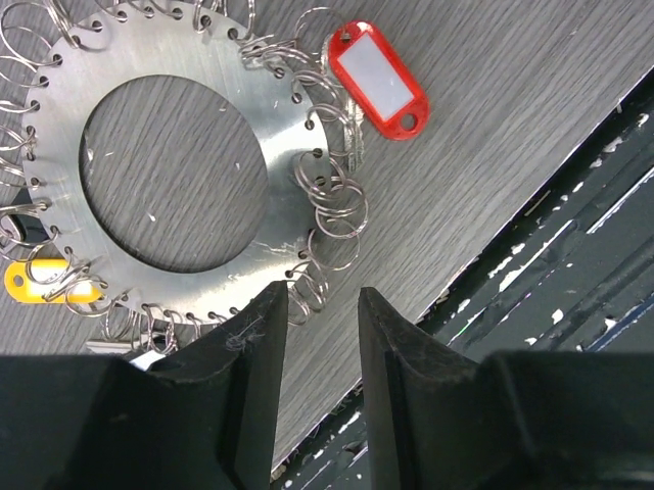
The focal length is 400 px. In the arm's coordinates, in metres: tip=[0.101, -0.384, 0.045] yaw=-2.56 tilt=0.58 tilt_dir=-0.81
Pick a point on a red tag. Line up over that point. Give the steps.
Red tag: pixel (364, 60)
Spot straight below the gripper: (330, 262)
Error right in the image: about 0.012 m
Error up in the image: about 0.083 m
Image right, in the arm's axes = (cos(yaw), sin(yaw)) = (cos(-2.56), sin(-2.56)) = (-0.836, -0.549)
Image up, in the arm's axes = (-sin(yaw), cos(yaw)) = (0.549, -0.836)
Move = error right * image right + error up * image up = 0.012 * (-0.836, -0.549) + 0.083 * (0.549, -0.836) = (0.036, -0.076) m
Target = tip + move = (0.101, -0.384) + (0.036, -0.076) = (0.137, -0.460) m
Distance to move = sqrt(0.036^2 + (-0.076)^2) = 0.084 m
Lined up before moving (within 0.02 m)? 0.084 >= 0.02, so no
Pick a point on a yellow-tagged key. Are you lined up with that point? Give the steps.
Yellow-tagged key: pixel (26, 291)
Spot straight below the gripper: (330, 262)
Error right in the image: about -0.150 m
Error up in the image: about -0.020 m
Image right, in the arm's axes = (cos(yaw), sin(yaw)) = (cos(-2.56), sin(-2.56)) = (-0.836, -0.549)
Image up, in the arm's axes = (-sin(yaw), cos(yaw)) = (0.549, -0.836)
Move = error right * image right + error up * image up = -0.150 * (-0.836, -0.549) + (-0.020) * (0.549, -0.836) = (0.114, 0.099) m
Target = tip + move = (0.101, -0.384) + (0.114, 0.099) = (0.215, -0.285) m
Distance to move = sqrt(0.114^2 + 0.099^2) = 0.151 m
Lined up (within 0.02 m)? 0.151 >= 0.02, so no
